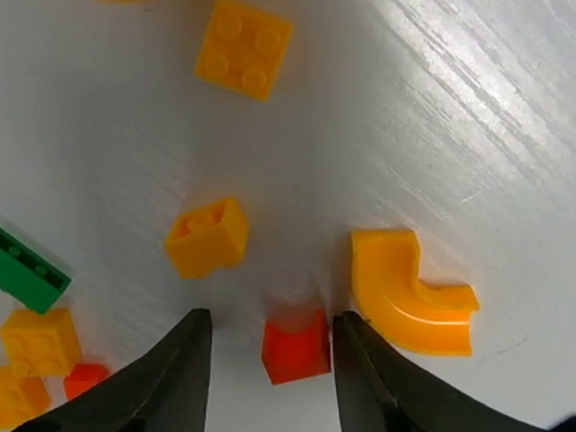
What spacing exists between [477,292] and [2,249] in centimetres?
12.1

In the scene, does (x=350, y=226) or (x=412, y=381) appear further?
(x=350, y=226)

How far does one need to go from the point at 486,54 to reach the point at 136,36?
74mm

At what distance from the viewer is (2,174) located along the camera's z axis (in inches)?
5.25

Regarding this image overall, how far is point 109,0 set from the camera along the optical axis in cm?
11.6

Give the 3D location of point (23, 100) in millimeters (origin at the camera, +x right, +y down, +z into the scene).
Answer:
(-60, -26, 126)

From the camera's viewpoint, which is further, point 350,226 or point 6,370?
point 6,370

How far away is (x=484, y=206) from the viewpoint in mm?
133

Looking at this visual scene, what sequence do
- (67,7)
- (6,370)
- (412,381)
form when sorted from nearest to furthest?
(412,381), (67,7), (6,370)

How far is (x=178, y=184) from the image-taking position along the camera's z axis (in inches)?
5.24

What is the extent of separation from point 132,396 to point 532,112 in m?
0.101

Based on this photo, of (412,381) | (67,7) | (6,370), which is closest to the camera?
(412,381)

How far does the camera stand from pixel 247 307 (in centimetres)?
14.7

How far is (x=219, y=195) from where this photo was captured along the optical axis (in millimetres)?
134

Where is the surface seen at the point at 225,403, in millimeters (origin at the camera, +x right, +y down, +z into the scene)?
(-19, 55, 162)

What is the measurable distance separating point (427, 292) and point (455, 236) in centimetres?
1.6

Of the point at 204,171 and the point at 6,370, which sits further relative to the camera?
the point at 6,370

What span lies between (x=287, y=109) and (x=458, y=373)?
0.088 meters

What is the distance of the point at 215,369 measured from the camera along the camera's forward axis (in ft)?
0.514

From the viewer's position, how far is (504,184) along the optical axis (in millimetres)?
131

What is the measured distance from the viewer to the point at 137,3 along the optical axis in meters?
0.117

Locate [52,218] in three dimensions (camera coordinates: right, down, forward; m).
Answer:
(-0.059, 0.001, 0.138)
